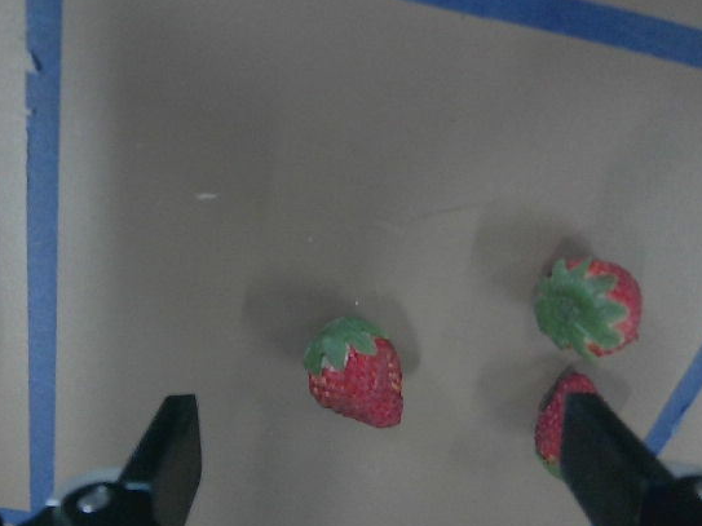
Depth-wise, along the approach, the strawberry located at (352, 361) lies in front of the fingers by 3 centimetres.
